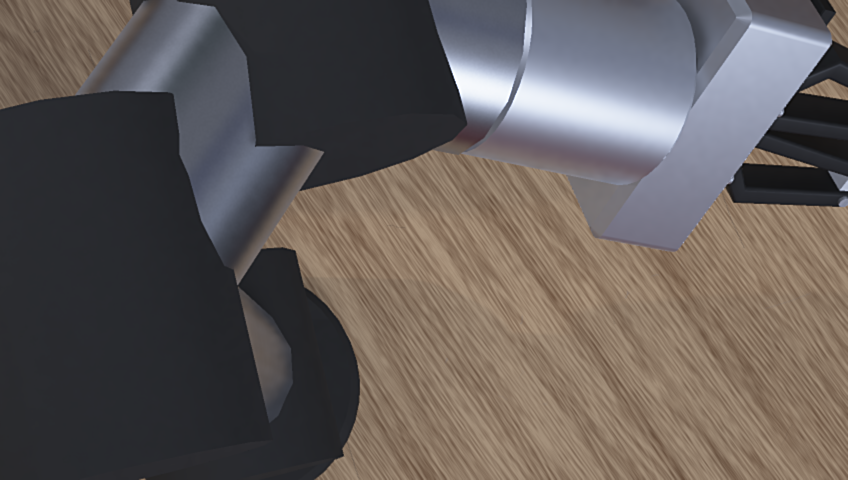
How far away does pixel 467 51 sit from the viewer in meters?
0.581

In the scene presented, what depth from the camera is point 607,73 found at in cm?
60.8

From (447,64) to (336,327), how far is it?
0.419 metres

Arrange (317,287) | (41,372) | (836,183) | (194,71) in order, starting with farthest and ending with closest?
(317,287)
(836,183)
(194,71)
(41,372)

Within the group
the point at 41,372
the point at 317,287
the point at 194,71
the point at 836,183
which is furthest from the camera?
the point at 317,287

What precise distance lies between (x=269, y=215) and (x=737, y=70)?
0.594ft

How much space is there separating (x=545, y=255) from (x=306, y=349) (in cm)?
19.7

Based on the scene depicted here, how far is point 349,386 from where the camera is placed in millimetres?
972

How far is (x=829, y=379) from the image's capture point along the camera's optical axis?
1.008 metres

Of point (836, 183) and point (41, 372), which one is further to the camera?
point (836, 183)

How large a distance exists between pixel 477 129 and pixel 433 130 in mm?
25

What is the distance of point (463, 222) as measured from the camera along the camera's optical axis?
102.0 centimetres

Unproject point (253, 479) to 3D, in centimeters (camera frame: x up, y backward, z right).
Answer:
(-11.9, -90.1, -8.5)

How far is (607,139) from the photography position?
0.619 meters

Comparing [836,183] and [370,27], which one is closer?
[370,27]

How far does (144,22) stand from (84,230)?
0.274 feet

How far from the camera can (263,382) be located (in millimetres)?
746

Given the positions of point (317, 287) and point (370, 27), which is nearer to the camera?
point (370, 27)

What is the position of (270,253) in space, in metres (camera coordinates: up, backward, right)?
(-0.007, -0.871, -0.074)

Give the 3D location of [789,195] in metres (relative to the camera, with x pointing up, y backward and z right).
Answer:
(0.017, -0.709, 0.143)

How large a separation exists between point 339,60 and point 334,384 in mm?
454

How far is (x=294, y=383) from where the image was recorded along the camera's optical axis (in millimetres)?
859

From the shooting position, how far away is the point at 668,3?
635 mm
